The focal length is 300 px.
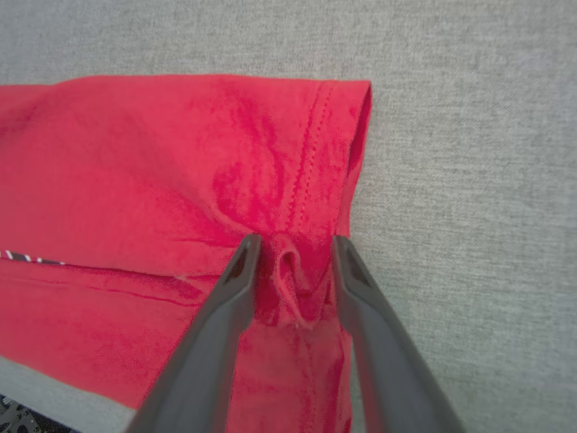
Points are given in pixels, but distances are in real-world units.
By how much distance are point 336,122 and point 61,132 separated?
14.0 cm

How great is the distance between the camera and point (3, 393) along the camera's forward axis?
17.8cm

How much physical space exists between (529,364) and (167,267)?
0.474 ft

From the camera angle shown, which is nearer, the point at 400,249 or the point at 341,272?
the point at 341,272

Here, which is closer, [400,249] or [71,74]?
[400,249]

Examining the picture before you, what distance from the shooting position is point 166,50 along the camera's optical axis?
0.479 ft

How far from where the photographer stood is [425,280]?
0.361ft

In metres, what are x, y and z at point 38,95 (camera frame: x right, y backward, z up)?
(-0.131, -0.147, 0.063)

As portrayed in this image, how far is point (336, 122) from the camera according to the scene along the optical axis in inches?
4.35

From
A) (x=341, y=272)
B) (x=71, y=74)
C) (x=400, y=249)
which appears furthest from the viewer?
(x=71, y=74)

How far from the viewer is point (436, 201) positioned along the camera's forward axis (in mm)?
111

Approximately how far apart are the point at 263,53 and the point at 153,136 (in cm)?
6.2

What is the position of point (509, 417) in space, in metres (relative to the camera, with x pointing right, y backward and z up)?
(0.078, -0.101, -0.071)

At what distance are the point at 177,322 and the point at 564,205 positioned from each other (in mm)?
159

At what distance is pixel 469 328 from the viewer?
4.16 inches

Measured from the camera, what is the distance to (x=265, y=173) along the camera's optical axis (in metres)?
0.12

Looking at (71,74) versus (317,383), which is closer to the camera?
(317,383)

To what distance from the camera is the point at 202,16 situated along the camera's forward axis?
14.3 cm

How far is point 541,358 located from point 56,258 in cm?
21.7

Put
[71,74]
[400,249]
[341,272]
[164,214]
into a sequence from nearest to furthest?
[341,272]
[400,249]
[164,214]
[71,74]

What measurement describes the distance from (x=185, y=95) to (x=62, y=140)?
74 mm

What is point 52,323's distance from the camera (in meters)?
0.15

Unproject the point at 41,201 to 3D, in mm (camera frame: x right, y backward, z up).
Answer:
(-132, -152, 8)
